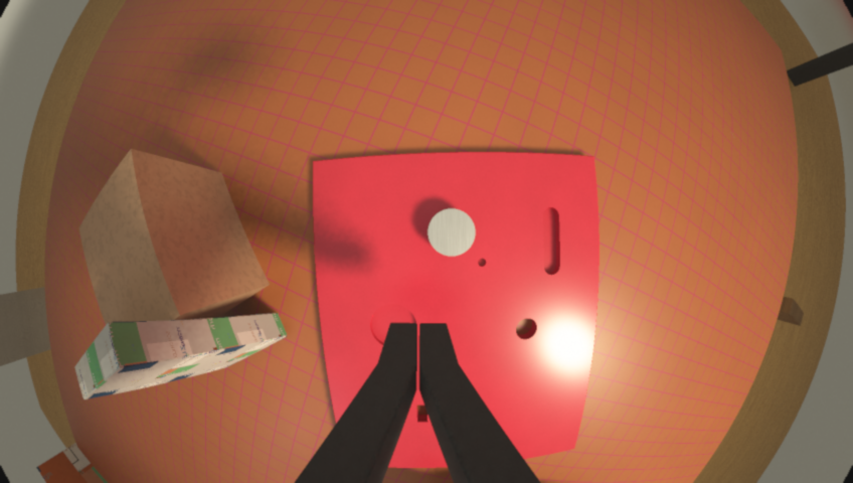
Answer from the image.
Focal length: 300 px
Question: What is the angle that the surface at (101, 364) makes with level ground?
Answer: 13 deg

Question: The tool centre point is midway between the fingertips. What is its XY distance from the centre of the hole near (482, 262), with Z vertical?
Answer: 0.04 metres

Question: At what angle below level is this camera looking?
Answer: 88 deg

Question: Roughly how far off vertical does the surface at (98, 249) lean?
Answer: 90 deg

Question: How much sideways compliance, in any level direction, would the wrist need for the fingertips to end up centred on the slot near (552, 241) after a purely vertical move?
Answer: 0.08 metres

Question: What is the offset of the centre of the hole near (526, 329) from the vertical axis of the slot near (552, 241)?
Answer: 0.05 metres

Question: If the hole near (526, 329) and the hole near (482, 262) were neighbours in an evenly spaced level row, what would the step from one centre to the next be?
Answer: 0.05 metres

